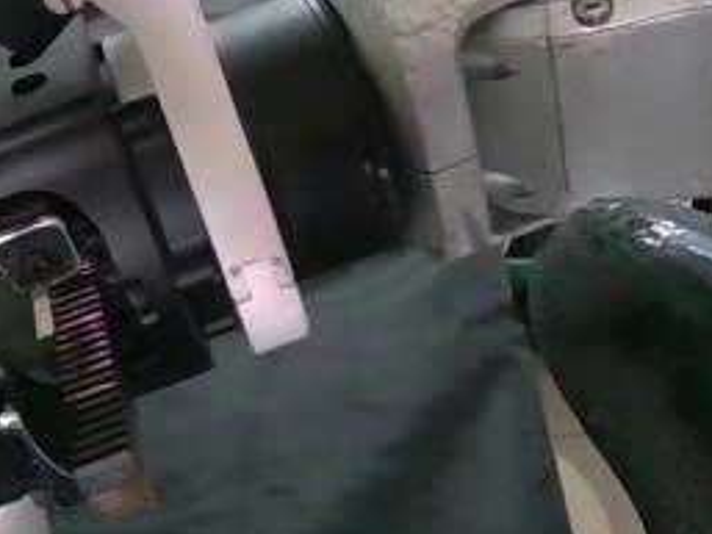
Q: Which of these two is further from the camera: point (422, 510), point (195, 358)?
A: Point (422, 510).
Q: Depth to point (220, 92), please.
A: Roughly 16.7 centimeters.
Q: How do point (120, 283) and point (710, 330) compare, which is closer to the camera?
A: Point (710, 330).
Q: In this picture, how far from the camera is point (544, 100)?
A: Roughly 19.0 centimeters.
Q: How far is point (92, 446) from me, looking through this camera?
A: Roughly 16.8 centimeters.
Q: Between point (710, 330) and point (195, 358), what's the distance?
A: Roughly 12.6 centimeters.
